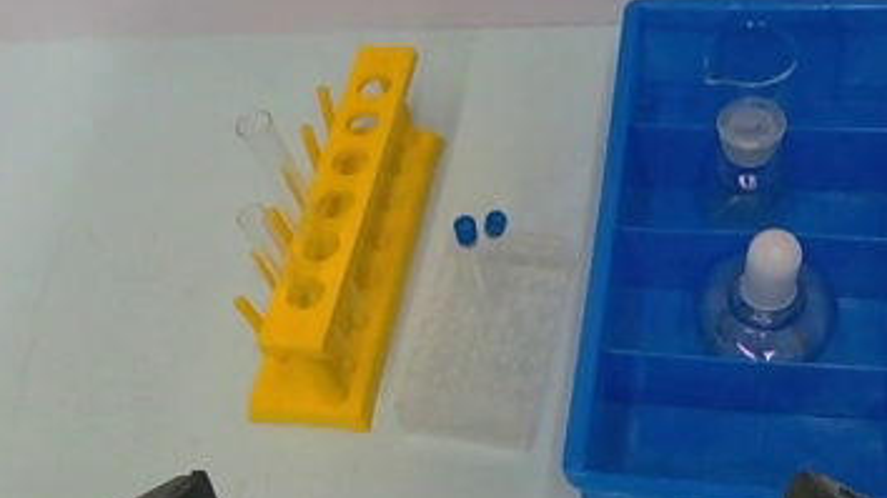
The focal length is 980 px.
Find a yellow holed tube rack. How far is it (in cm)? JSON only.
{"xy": [324, 334], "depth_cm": 52.5}
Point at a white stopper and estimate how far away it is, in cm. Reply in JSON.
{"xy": [775, 259], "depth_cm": 48.8}
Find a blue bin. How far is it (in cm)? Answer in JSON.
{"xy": [685, 436], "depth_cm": 55.9}
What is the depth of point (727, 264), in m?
0.542
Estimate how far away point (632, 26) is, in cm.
61.4
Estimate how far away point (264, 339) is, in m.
0.528
